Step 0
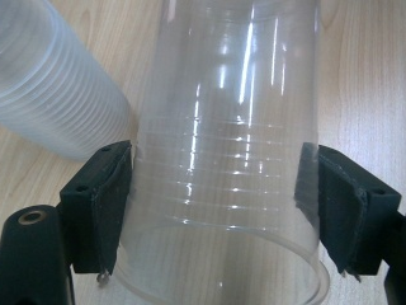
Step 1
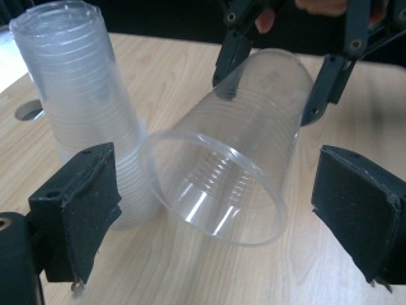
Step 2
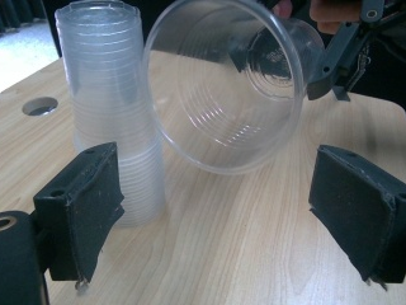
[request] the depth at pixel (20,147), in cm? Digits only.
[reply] 33.3
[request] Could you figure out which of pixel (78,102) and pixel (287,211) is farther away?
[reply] pixel (287,211)
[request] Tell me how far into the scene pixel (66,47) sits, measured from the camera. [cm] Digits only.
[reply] 15.9
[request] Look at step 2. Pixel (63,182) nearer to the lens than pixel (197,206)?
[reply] yes
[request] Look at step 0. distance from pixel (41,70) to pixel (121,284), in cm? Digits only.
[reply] 13.5
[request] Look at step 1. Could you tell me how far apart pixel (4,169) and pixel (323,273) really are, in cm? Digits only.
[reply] 35.8
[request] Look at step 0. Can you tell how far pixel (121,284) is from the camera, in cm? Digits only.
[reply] 17.4
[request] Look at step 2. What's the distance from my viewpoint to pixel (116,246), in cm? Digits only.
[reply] 24.9
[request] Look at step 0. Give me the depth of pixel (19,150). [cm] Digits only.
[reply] 22.6
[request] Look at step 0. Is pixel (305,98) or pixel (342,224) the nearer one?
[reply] pixel (342,224)
